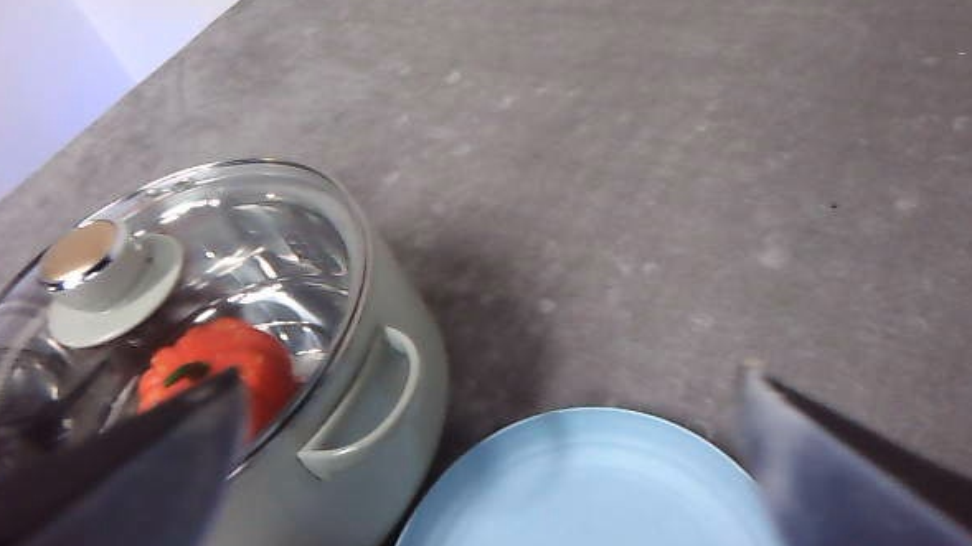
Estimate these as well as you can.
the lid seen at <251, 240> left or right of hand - left
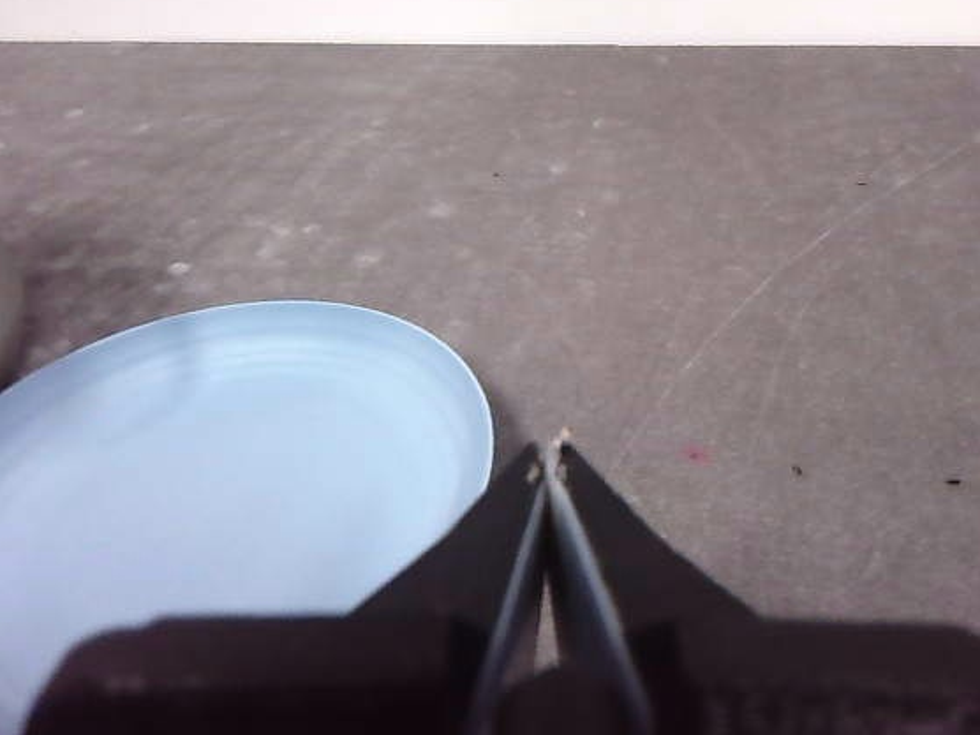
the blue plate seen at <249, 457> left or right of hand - left
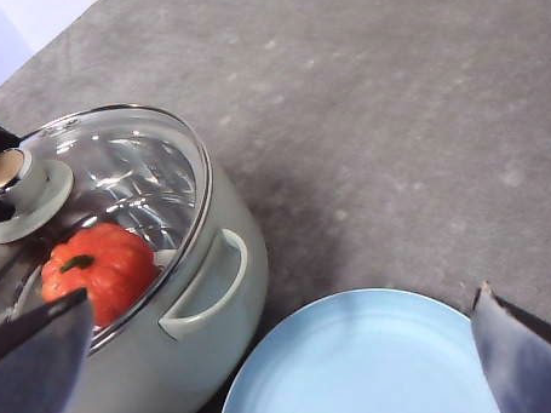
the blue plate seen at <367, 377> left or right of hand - right
